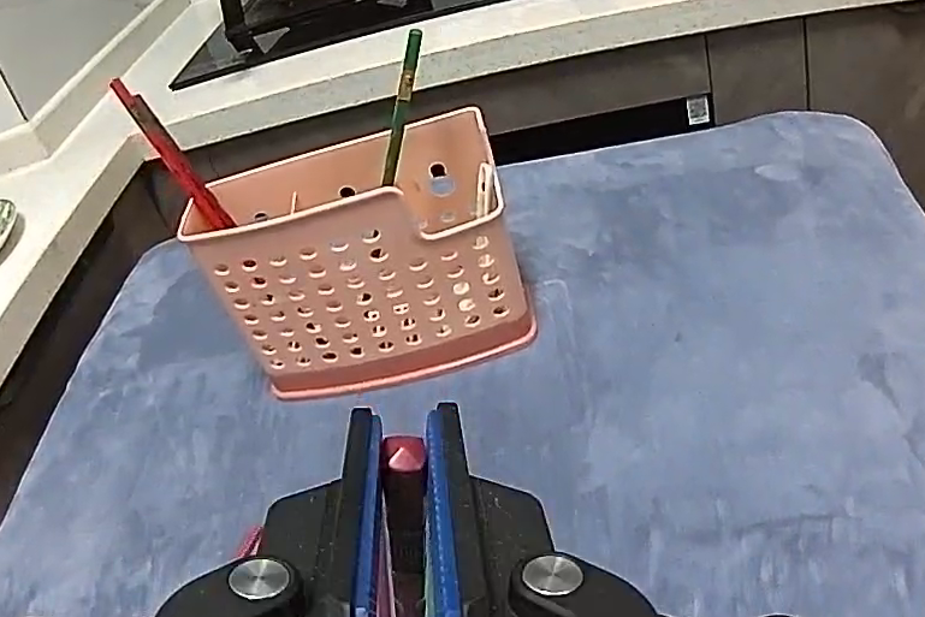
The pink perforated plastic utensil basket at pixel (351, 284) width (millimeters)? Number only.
178
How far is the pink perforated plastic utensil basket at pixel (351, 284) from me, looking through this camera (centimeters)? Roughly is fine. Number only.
44
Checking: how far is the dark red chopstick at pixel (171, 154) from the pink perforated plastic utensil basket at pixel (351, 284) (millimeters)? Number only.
141
